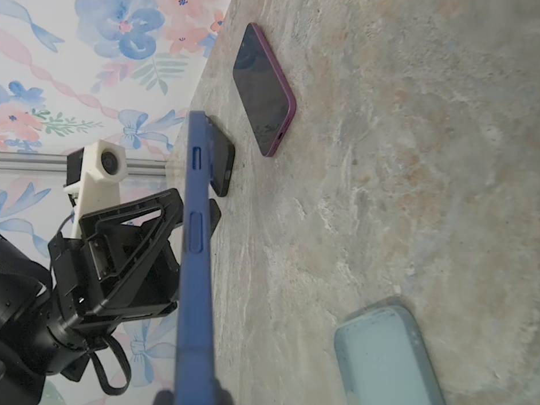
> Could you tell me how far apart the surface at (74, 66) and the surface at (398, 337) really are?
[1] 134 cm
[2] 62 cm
[2] 62 cm
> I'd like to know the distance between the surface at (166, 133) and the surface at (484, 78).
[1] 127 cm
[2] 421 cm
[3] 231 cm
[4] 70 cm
[4] 70 cm
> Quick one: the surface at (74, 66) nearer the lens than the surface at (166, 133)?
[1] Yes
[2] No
[1] Yes
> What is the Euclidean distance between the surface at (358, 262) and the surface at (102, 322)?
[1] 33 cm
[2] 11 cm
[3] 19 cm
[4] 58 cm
[3] 19 cm
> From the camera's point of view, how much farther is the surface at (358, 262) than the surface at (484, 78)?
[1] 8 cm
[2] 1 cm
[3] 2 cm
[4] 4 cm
[1] 8 cm
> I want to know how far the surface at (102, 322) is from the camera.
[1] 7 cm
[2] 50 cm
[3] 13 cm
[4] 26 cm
[4] 26 cm
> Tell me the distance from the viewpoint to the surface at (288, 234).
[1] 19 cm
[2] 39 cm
[2] 39 cm
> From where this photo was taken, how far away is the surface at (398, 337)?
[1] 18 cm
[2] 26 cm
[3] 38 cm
[2] 26 cm
